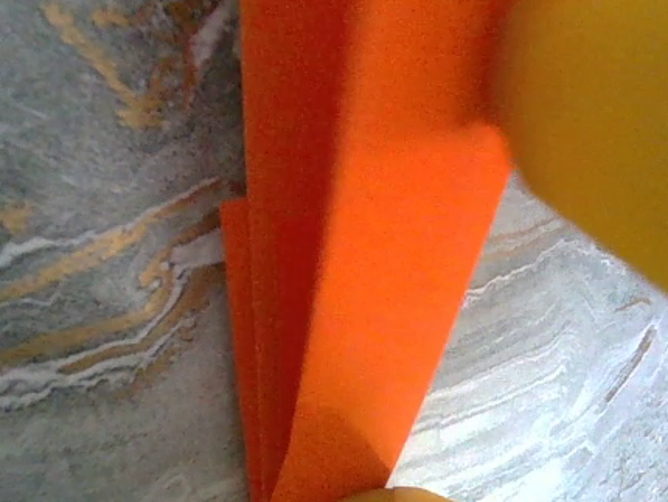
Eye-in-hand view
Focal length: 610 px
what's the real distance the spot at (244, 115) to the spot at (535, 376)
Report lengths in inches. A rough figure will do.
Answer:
3 in
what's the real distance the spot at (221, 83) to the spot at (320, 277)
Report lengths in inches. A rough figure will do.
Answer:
1 in
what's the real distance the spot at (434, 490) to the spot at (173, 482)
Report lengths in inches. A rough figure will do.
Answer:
2 in
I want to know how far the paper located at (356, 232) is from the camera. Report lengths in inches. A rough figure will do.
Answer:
3 in
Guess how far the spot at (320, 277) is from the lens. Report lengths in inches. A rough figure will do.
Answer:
3 in
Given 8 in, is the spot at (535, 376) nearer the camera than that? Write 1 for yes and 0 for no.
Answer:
1
